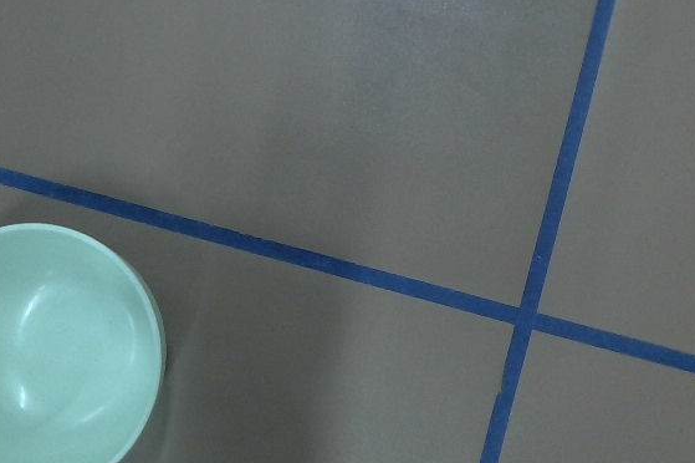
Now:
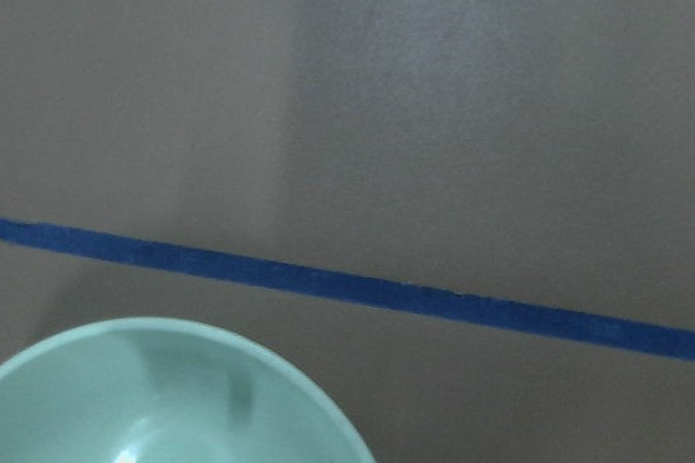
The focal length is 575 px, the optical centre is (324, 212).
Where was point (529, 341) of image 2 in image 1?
[278, 264]
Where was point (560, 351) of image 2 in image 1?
[295, 272]
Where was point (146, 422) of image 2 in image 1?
[50, 288]
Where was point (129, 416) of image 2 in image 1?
[40, 283]
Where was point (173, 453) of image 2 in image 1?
[65, 308]
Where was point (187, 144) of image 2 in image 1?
[92, 128]
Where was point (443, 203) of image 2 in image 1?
[240, 180]
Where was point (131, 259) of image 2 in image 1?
[52, 194]
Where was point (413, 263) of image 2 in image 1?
[218, 213]
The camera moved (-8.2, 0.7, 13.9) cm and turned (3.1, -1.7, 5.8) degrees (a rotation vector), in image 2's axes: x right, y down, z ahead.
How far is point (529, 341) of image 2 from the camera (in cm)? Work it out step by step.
In image 1: (278, 264)
Lens distortion: small
With the camera's turn undone = (278, 264) rotated by (-3.1, 1.7, -5.8) degrees = (302, 299)
Disparity in x = 302 - 529 = -227 px
Pixels from centre = 302 - 324 = -22 px
Depth = (focal length × move right - pixels from centre × move ahead) / disparity = (575 × (-8.2) - (-22) × 13.9) / (-227) = (-4715 - (-305.8)) / (-227) = -4409.2 / (-227) = 19.4 cm
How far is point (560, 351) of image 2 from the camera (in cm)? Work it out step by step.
In image 1: (295, 272)
Lens distortion: small
With the camera's turn undone = (295, 272) rotated by (-3.1, 1.7, -5.8) degrees = (320, 305)
Disparity in x = 320 - 560 = -240 px
Pixels from centre = 320 - 324 = -4 px
Depth = (focal length × move right - pixels from centre × move ahead) / disparity = (575 × (-8.2) - (-4) × 13.9) / (-240) = (-4715 - (-55.6)) / (-240) = -4659.4 / (-240) = 19.4 cm
